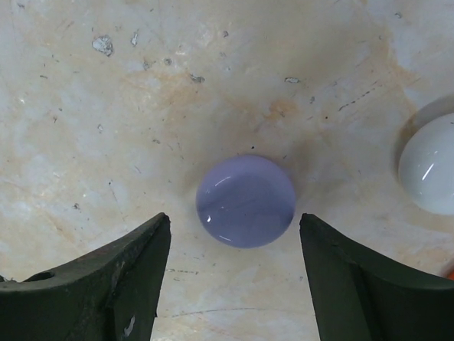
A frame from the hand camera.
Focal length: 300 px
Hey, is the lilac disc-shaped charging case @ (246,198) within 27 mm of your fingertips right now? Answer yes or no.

Yes

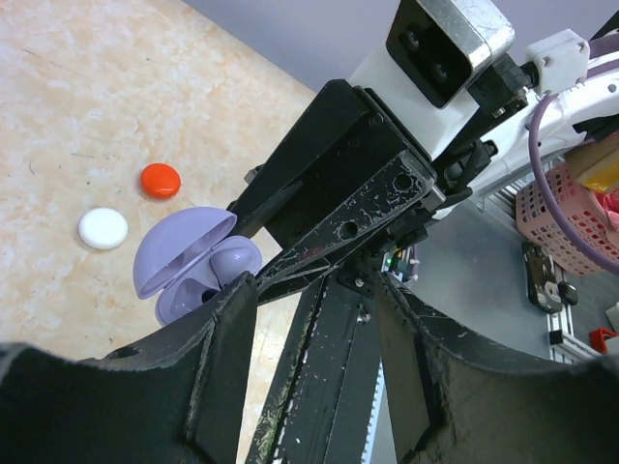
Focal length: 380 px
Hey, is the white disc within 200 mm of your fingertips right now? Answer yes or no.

No

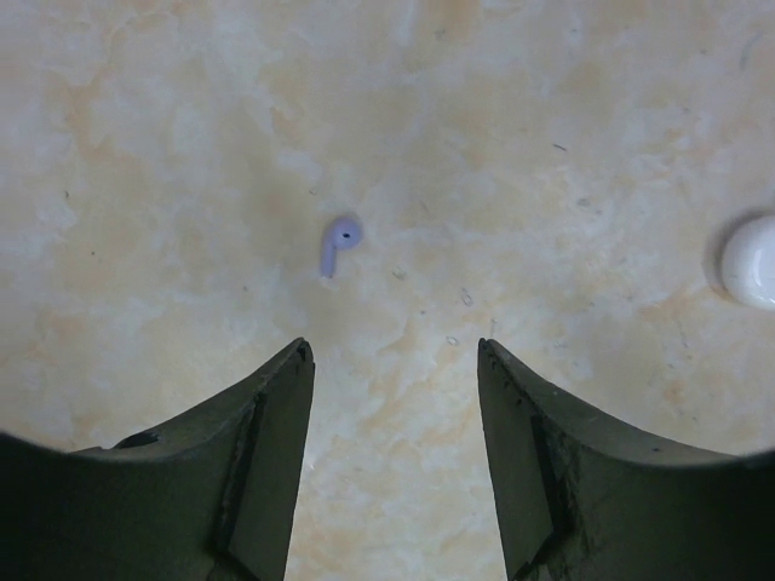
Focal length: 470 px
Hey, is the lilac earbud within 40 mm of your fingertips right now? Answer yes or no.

No

